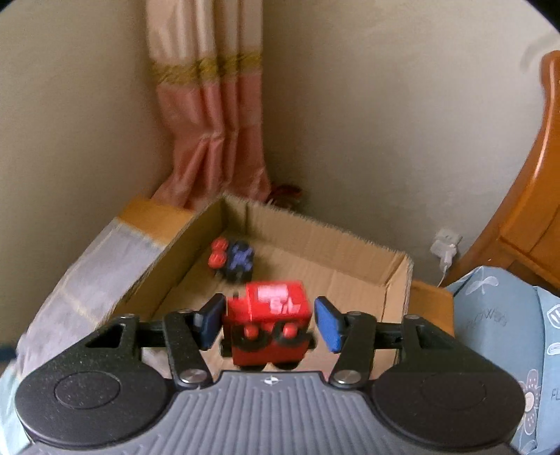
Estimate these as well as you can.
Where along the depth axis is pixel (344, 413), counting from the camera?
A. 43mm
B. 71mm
A.
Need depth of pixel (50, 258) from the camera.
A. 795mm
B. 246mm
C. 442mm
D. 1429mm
C.
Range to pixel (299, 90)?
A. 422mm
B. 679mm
B.
